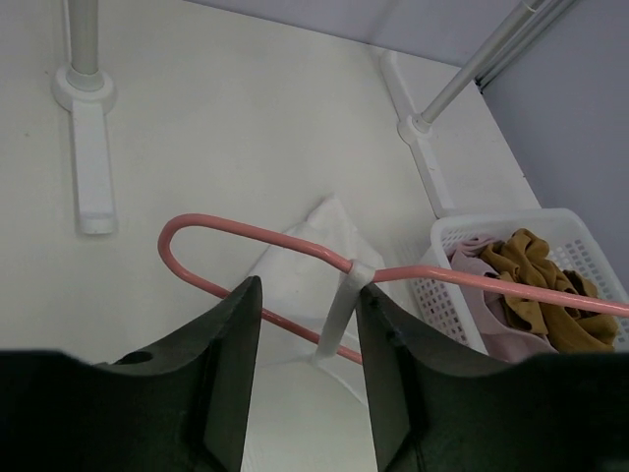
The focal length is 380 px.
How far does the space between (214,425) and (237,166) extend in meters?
0.440

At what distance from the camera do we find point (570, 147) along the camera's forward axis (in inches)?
31.59

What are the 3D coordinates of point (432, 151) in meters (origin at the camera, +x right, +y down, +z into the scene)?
(0.203, -0.152, 0.662)

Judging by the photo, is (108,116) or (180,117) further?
(180,117)

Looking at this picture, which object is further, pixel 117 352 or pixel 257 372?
pixel 257 372

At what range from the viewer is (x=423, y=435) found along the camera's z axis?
64mm

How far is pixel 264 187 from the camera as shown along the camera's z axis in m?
0.494

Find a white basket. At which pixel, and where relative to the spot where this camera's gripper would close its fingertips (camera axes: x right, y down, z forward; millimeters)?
[491,217], offset (236, -48, 359)

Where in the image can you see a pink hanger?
[257,235]

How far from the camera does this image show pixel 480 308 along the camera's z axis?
41.1 centimetres

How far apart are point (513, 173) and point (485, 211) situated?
0.572ft

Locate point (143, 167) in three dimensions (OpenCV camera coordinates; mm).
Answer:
(-195, -82, 432)

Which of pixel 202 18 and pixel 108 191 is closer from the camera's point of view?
pixel 108 191

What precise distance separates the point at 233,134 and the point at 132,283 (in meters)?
0.240

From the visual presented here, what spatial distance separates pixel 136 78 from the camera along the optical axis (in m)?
0.481

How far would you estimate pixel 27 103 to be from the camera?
405mm

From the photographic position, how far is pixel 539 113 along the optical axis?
0.855m

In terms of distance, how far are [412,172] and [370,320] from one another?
565mm

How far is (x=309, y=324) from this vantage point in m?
0.433
